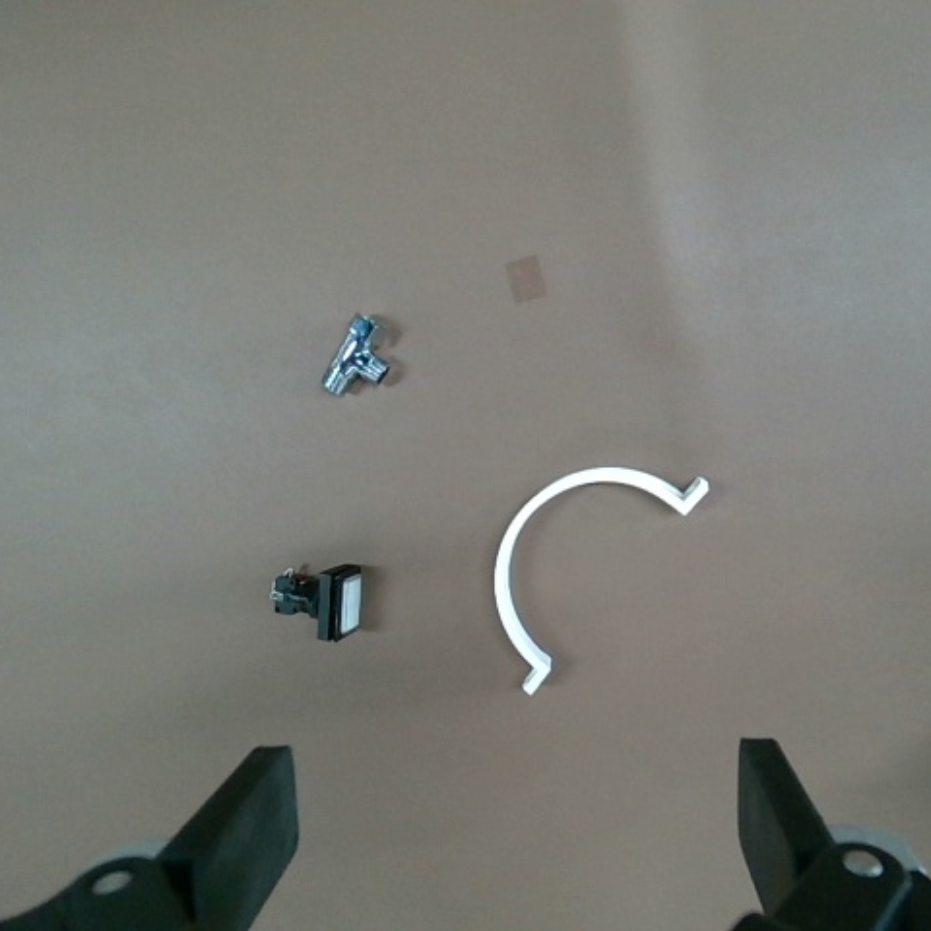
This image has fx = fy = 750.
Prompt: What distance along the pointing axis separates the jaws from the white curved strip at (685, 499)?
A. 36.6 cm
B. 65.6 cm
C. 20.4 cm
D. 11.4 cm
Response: A.

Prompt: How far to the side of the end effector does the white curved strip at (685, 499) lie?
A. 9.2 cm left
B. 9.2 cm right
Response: B.

